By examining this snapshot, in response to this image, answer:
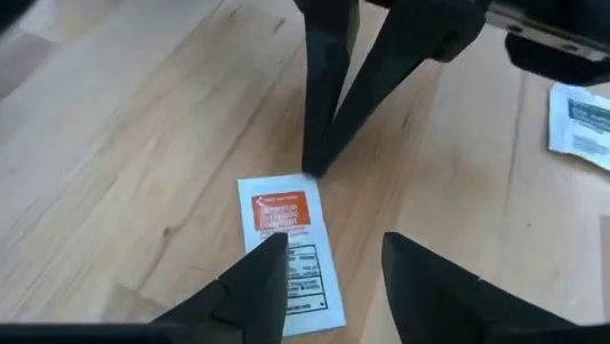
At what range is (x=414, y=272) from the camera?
8.1 centimetres

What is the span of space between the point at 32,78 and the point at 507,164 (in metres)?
0.23

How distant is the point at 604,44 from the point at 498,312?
10.6 centimetres

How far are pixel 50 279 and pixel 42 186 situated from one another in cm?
3.9

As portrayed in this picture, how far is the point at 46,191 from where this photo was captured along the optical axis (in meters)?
0.14

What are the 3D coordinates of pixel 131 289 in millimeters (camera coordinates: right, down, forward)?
(-61, 41, 127)

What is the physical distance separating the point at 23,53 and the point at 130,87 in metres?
0.06

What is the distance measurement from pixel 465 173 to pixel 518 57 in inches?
2.31

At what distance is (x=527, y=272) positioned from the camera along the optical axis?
0.15m

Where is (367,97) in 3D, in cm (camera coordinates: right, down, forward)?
(2.5, -2.9, 14.8)

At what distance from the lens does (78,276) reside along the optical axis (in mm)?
127

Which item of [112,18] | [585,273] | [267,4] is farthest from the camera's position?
[267,4]

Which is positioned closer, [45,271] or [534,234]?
[45,271]

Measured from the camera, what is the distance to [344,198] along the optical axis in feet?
0.52

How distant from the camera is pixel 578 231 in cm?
16.5

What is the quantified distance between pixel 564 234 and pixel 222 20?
0.673 feet

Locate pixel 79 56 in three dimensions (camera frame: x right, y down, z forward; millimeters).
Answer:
(-111, -57, 183)

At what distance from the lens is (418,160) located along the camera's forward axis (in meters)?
0.18

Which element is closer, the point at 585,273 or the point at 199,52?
the point at 585,273

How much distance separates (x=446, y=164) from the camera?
0.579 feet

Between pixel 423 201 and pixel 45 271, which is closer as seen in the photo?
pixel 45 271

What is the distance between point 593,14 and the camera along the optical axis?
0.11m

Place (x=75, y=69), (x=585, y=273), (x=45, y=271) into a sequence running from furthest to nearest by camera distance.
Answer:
(x=75, y=69) → (x=585, y=273) → (x=45, y=271)
